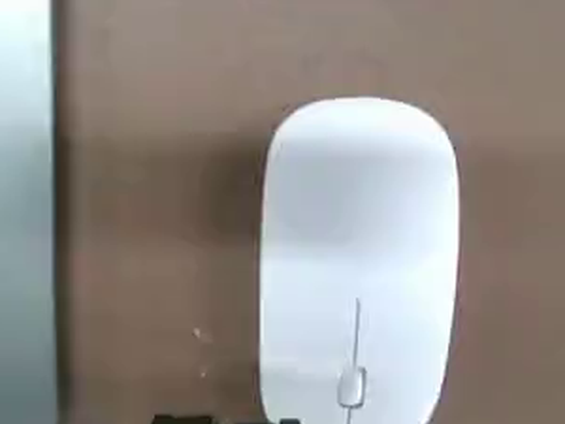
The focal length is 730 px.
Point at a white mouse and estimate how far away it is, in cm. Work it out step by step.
Position in the image: (362, 183)
Edges: (260, 272), (456, 272)
Apparent size = 456 − 260 = 196 px
Actual size ≈ 6.0 cm
Depth = focal length × actual size / apparent size = 730 × 6.0 / 196 = 22.3 cm
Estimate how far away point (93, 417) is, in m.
0.243
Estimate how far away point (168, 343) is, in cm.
23.8
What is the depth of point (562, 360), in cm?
24.2
